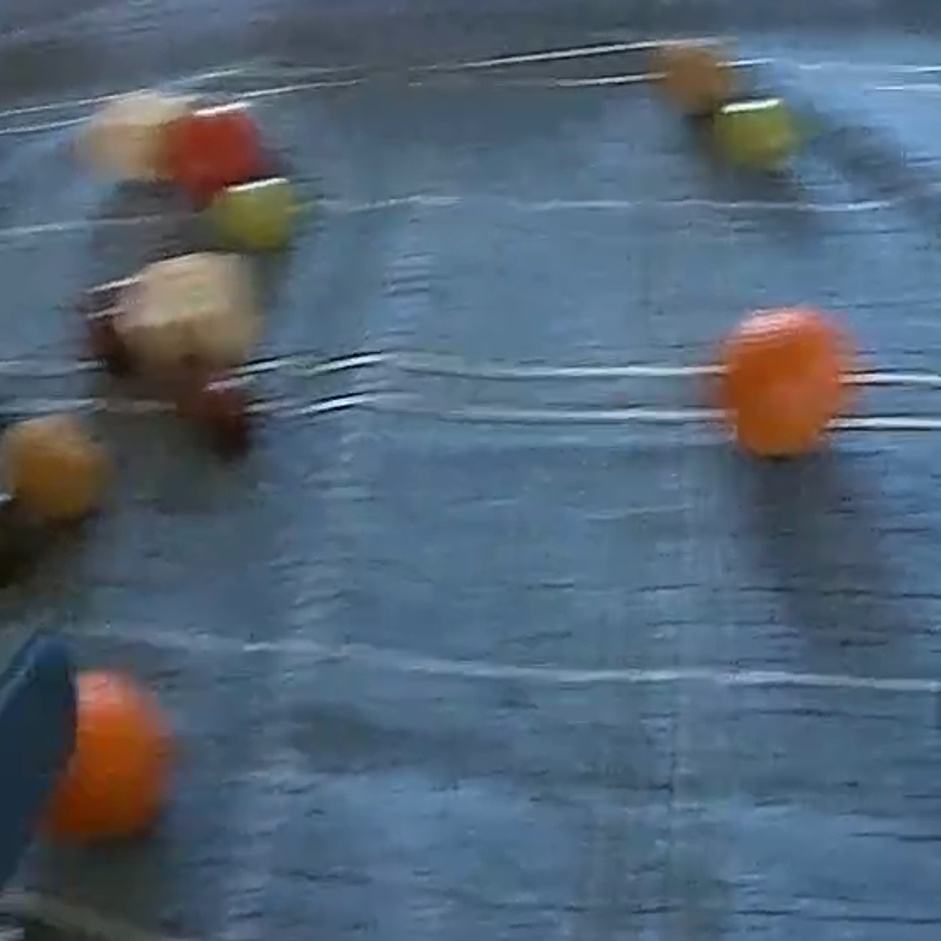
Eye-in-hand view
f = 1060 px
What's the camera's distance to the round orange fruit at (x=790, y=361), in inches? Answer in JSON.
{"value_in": 8.8}
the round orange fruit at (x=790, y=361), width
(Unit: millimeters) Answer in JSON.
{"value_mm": 29}
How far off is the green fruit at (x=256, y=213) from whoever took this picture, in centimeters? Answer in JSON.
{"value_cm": 31.2}
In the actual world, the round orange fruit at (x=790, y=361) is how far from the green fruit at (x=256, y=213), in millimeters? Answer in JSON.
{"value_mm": 168}
